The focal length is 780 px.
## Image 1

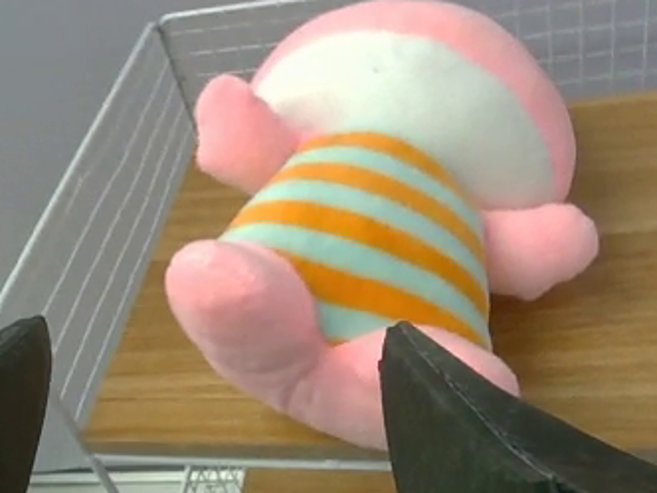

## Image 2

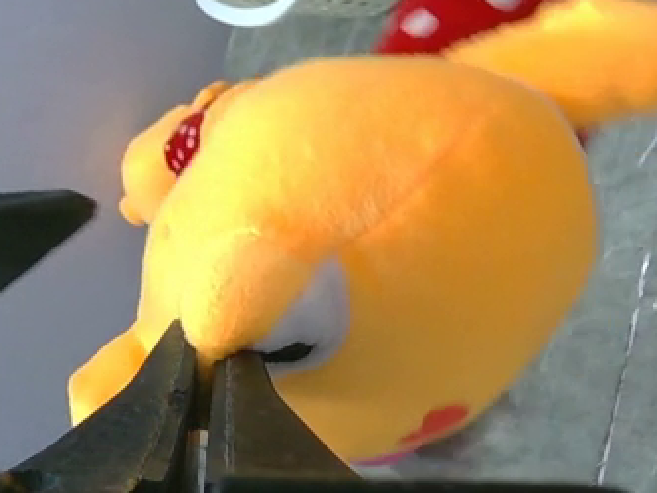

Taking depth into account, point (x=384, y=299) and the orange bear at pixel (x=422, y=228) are fifteen millimetres apart.
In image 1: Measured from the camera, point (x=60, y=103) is four hundred forty-five millimetres away.
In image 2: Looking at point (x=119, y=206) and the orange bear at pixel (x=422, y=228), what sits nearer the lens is the orange bear at pixel (x=422, y=228).
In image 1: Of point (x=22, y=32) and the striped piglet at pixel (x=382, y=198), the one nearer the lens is the striped piglet at pixel (x=382, y=198).
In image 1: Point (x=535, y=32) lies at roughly three hundred sixty-six millimetres from the camera.
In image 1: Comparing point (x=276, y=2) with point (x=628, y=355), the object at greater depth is point (x=276, y=2).
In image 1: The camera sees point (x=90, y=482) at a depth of seven hundred sixty-six millimetres.
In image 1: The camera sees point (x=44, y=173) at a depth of four hundred eighty-five millimetres.
